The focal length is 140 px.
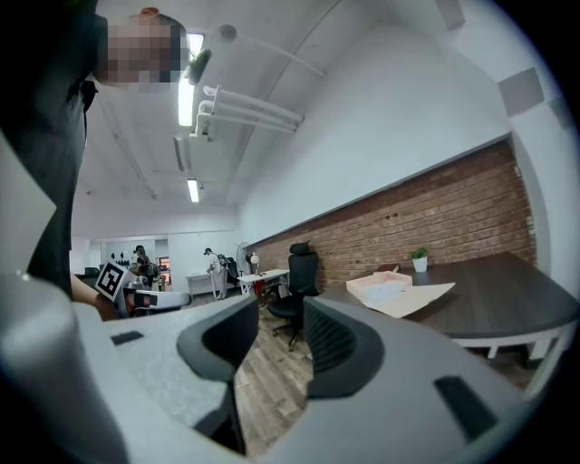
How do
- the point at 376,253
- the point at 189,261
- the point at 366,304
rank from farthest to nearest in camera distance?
1. the point at 189,261
2. the point at 376,253
3. the point at 366,304

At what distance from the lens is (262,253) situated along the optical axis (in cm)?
347.6

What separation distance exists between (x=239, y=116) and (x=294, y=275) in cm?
235.2

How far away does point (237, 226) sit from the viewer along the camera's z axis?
4728mm

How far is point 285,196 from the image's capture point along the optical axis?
2162 millimetres

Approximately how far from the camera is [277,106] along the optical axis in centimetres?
142.1

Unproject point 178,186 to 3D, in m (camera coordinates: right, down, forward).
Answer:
(-3.233, -1.350, 3.461)

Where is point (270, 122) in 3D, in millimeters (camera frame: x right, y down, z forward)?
(-190, -1548, 1662)

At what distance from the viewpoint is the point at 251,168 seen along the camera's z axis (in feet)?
10.215

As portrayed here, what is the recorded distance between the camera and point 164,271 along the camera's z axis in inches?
139.51

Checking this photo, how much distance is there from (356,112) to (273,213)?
6.553 feet

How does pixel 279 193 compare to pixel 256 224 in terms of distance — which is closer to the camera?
pixel 279 193

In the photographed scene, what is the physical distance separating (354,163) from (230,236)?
4.302m

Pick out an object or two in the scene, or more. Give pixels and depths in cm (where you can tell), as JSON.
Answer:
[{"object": "tan folder", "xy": [401, 295], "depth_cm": 50.9}, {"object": "small potted plant", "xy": [419, 259]}]

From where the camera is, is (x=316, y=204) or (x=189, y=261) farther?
(x=189, y=261)

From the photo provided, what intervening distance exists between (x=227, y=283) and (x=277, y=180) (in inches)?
132.40

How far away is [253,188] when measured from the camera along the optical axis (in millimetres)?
3425

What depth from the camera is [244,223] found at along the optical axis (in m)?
4.213
